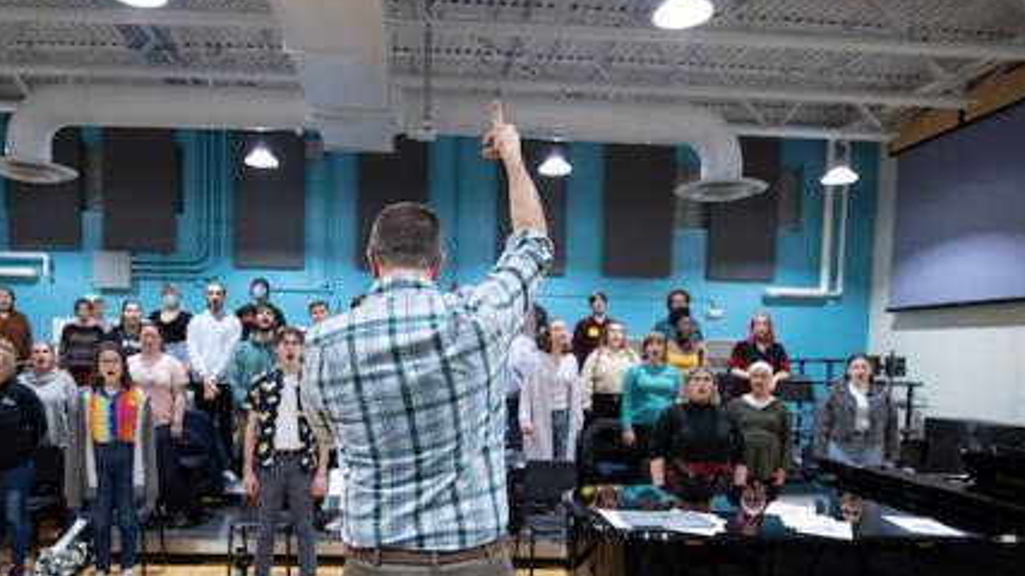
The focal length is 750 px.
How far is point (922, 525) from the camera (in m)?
2.820
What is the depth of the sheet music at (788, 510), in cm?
310.2
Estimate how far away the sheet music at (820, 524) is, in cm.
275.0
